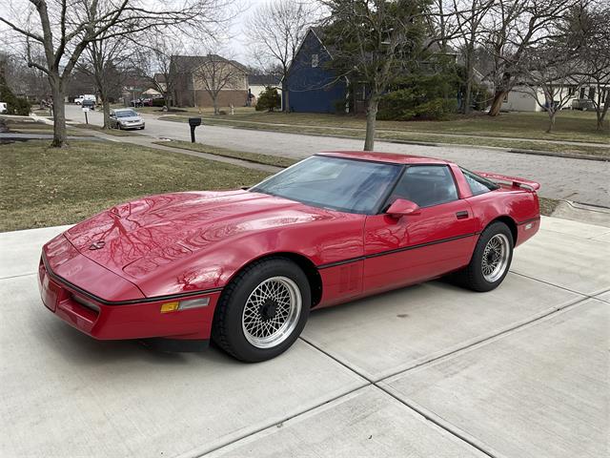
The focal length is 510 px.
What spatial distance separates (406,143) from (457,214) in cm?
1922

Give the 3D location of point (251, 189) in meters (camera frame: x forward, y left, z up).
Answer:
(4.50, 0.48, 0.35)

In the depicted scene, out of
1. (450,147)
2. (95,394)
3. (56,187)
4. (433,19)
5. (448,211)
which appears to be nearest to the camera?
(95,394)

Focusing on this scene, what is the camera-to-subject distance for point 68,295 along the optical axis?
118 inches

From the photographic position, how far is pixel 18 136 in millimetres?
19422

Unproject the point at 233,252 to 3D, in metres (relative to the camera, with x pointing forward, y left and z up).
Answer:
(3.02, 0.42, -0.14)

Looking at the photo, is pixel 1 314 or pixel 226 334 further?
pixel 1 314

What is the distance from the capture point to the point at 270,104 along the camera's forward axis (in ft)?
174

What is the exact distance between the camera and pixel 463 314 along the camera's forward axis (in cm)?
414

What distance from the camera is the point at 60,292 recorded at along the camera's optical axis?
9.89ft

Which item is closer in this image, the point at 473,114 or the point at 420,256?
the point at 420,256

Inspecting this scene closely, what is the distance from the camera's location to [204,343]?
9.76 feet

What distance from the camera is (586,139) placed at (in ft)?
73.9

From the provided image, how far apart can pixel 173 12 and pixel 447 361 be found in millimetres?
14900

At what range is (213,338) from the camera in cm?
310

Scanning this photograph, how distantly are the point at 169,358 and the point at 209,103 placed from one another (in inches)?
3076

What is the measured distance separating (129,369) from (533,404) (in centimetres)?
237

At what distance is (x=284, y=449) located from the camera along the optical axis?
2430 mm

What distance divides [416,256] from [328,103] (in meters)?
43.3

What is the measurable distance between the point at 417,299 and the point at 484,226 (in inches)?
34.9

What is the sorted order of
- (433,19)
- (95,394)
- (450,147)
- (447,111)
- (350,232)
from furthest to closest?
(447,111)
(450,147)
(433,19)
(350,232)
(95,394)

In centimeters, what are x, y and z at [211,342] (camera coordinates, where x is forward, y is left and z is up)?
(341, 63, -76)

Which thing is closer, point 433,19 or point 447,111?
point 433,19
